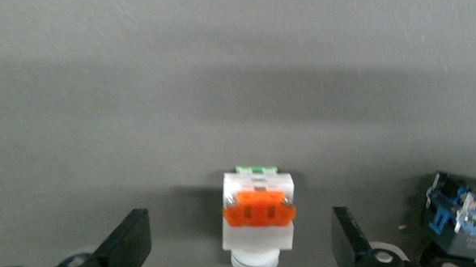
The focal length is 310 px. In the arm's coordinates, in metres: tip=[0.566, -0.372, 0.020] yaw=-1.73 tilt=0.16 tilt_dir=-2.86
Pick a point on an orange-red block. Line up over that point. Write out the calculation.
Orange-red block: at (257, 224)
Spot straight below the gripper: (241, 228)
Gap right in the picture ≈ 0.008 m
Gap up in the picture ≈ 0.006 m
Picture right, in the arm's axes = (cos(yaw), sin(yaw)) = (cos(-1.73), sin(-1.73)) = (-0.159, -0.987)
Picture up, in the arm's axes = (-sin(yaw), cos(yaw)) = (0.987, -0.159)
Move = gap right × picture right + gap up × picture up = 0.008 × (-0.159, -0.987) + 0.006 × (0.987, -0.159) = (0.005, -0.009) m
New position = tip + move = (0.566, -0.372) + (0.005, -0.009) = (0.571, -0.381) m
Length of the move = √(0.005² + (-0.009)²) = 0.010 m
Lined up before moving (within 0.02 m)? 0.010 < 0.02, so yes
